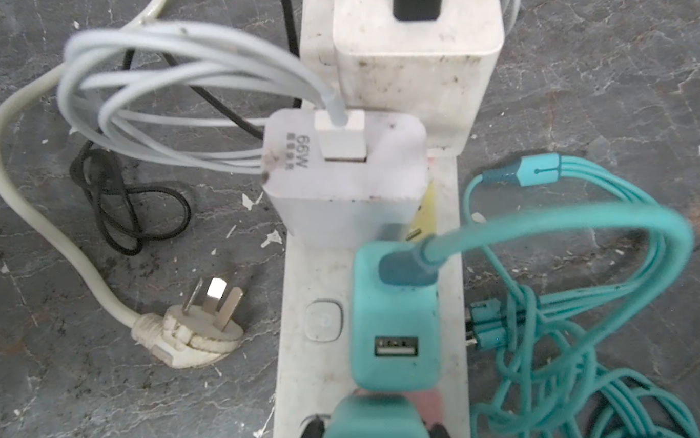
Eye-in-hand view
Which one is closer to the lens, point (290, 122) or point (586, 409), in this image?
Answer:
point (290, 122)
Which has the larger depth value, point (416, 79) or point (675, 1)?
Answer:
point (675, 1)
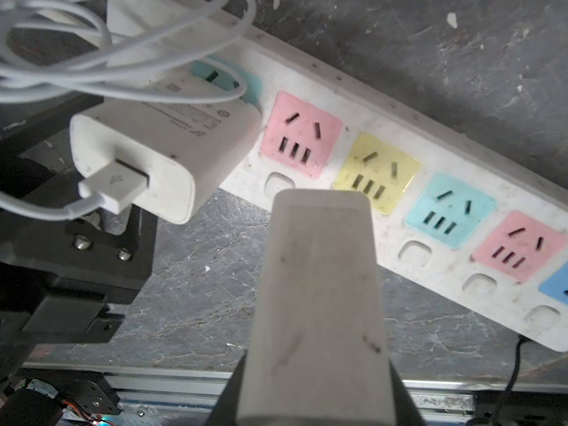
Which one is closer to the lens, point (33, 409) or point (382, 124), in this image?
Answer:
point (382, 124)
Which has the larger depth value, point (226, 198) or point (335, 129)?
Answer:
point (226, 198)
